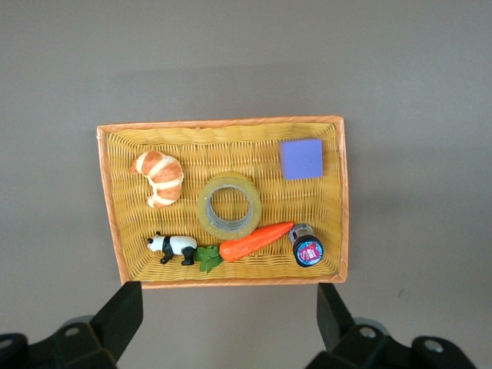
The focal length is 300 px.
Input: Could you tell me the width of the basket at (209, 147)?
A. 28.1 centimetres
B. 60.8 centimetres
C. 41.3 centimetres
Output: A. 28.1 centimetres
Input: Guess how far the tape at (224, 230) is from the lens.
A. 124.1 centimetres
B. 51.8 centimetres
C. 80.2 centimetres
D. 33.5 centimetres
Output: B. 51.8 centimetres
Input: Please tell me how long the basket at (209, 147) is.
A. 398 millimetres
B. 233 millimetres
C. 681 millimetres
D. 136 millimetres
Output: A. 398 millimetres
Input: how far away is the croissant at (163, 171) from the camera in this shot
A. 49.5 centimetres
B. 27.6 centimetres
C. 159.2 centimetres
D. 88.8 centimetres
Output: A. 49.5 centimetres
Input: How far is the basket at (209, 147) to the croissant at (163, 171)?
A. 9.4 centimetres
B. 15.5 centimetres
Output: A. 9.4 centimetres
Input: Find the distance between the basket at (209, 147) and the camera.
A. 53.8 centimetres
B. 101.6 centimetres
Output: A. 53.8 centimetres
